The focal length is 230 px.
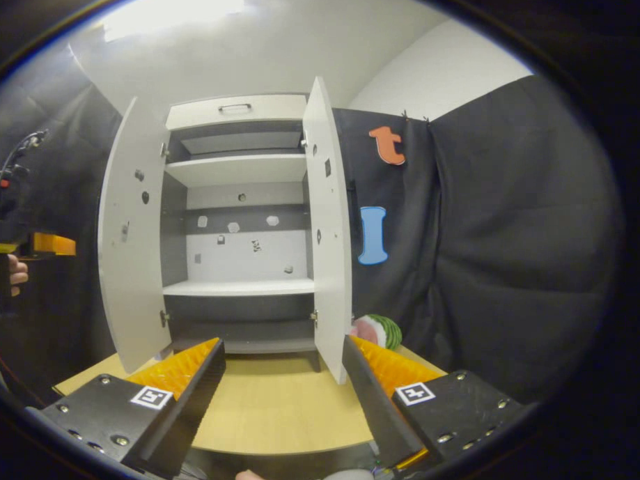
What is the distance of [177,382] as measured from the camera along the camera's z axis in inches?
2.89

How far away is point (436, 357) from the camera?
1059 millimetres

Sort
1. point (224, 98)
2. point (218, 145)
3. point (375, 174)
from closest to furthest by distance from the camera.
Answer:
point (224, 98) → point (218, 145) → point (375, 174)

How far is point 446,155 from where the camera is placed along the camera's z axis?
40.75 inches

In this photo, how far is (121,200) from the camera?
13.40 inches

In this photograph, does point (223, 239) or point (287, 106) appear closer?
point (287, 106)

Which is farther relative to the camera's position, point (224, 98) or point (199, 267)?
point (199, 267)

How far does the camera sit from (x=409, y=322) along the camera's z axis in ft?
3.68

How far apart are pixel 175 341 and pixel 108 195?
21.64 inches

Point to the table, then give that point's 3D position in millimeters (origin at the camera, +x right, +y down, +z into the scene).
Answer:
(274,409), at (-90, 483, 395)

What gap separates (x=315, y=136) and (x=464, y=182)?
88.3 centimetres

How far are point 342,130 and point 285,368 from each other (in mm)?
1262

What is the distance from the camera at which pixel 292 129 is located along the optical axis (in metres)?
0.71

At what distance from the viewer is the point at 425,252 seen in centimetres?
111.0

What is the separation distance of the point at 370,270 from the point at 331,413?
2.506 feet

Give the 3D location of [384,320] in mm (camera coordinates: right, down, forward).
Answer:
(282, 373, 849)

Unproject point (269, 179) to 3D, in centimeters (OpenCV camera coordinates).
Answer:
(-19.2, -27.5, 83.8)

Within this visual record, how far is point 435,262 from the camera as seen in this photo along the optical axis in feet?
3.68
